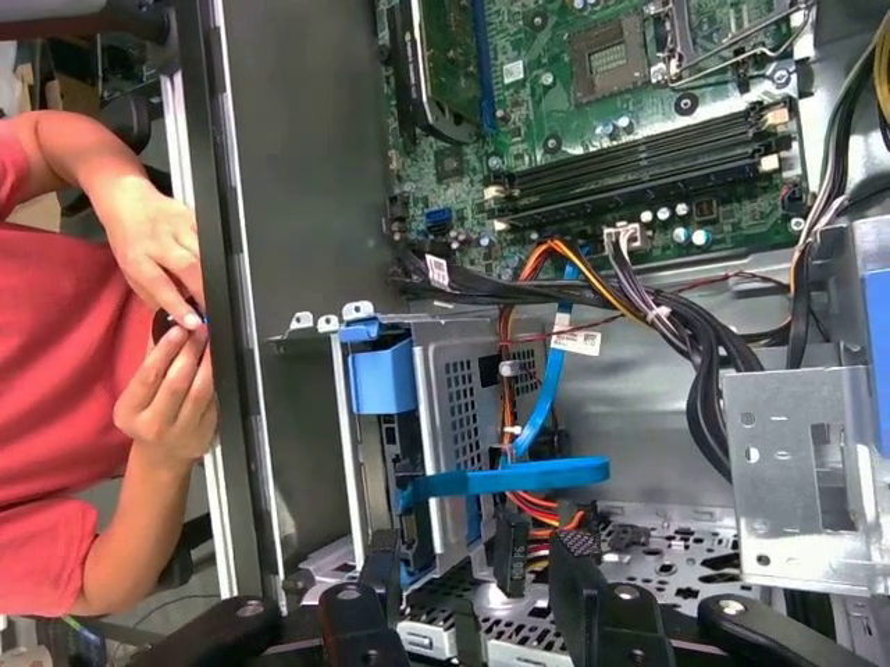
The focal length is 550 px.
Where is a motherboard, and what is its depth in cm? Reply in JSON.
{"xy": [581, 121], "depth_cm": 32.0}
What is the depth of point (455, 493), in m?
0.181
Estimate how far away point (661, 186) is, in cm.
27.7
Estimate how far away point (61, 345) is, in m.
0.661
